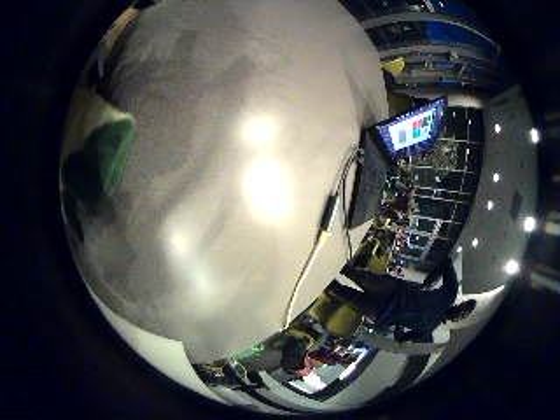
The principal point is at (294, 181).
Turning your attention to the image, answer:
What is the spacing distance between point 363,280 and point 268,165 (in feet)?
3.90

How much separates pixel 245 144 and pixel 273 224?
0.315 feet

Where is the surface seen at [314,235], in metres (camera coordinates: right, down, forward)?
(0.030, 0.101, 0.207)

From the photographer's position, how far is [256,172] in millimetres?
129

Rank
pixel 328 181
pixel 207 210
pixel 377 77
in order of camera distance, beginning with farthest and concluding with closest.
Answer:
pixel 377 77 > pixel 328 181 > pixel 207 210

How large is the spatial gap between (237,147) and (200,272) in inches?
5.08

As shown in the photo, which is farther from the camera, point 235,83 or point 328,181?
point 328,181

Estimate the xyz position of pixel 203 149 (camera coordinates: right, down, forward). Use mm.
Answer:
(-76, -21, 93)

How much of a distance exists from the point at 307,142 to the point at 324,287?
1.178 feet

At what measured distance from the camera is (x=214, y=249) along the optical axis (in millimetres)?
102

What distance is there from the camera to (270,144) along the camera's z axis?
13.7 centimetres

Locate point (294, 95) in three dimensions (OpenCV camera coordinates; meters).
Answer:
(-0.002, -0.102, 0.152)

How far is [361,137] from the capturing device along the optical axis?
12.16 inches

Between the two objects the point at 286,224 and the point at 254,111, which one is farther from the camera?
the point at 286,224

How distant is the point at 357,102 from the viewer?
28.9 centimetres

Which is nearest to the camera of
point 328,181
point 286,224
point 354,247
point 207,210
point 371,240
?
point 207,210

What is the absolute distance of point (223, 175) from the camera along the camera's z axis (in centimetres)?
10.6

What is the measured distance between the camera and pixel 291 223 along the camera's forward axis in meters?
0.17

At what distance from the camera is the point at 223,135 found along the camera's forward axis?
0.337ft

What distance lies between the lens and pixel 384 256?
260.1cm

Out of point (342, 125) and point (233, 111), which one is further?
point (342, 125)

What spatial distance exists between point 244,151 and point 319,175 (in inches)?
4.76

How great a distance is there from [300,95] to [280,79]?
34 mm
